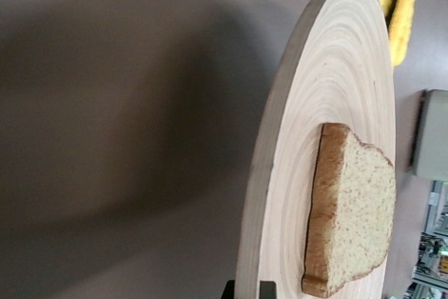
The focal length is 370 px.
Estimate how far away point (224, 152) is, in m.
0.28
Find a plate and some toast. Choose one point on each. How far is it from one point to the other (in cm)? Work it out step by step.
Plate: at (337, 68), depth ≈ 23.7 cm
Toast: at (351, 206), depth ≈ 25.6 cm
Difference across the image ≈ 9.1 cm
Depth difference = 25.6 - 23.7 = 1.9 cm
Distance = √(difference across the image² + depth difference²) = √(9.1² + 1.9²) = 9.3 cm
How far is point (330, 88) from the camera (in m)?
0.24
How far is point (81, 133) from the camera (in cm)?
17.7
